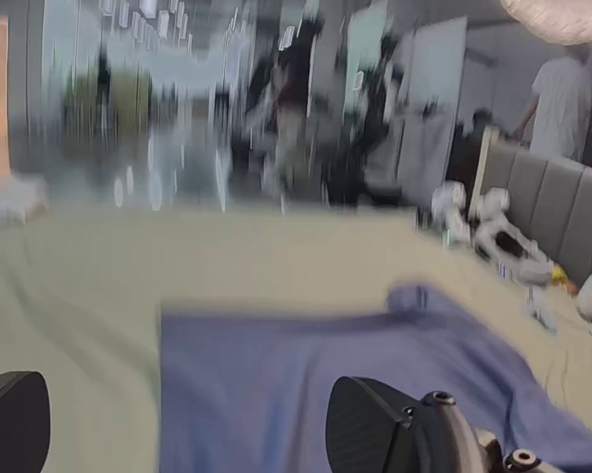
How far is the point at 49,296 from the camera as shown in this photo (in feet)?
1.75

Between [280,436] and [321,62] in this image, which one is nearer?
[280,436]

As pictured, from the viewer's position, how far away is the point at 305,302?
0.70 meters

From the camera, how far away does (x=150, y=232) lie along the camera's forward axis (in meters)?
0.91

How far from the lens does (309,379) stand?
497mm

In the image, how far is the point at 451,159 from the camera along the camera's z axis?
117.01 inches

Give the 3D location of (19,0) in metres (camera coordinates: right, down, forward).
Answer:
(-4.975, -4.735, 4.259)

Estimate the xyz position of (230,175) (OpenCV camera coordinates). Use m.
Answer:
(-0.780, -0.749, 4.190)

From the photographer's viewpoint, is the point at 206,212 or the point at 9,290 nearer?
the point at 9,290

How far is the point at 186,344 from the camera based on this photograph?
1.686ft

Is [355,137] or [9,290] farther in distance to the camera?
[355,137]

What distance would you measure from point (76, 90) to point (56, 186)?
12.942ft

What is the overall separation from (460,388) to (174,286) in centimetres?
55.7

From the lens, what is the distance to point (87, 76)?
5617 mm

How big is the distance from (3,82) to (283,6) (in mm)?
6082

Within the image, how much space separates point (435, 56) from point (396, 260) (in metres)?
2.85

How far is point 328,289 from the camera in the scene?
2.514 ft

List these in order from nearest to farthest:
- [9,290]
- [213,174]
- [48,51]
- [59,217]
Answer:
[9,290] → [59,217] → [213,174] → [48,51]

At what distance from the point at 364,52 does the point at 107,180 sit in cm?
343.6

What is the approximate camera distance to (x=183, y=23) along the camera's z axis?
6193mm

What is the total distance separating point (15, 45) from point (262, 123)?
17.702ft

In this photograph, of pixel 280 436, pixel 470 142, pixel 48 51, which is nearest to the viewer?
pixel 280 436

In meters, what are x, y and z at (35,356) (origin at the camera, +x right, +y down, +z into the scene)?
(-0.369, 0.186, 0.396)
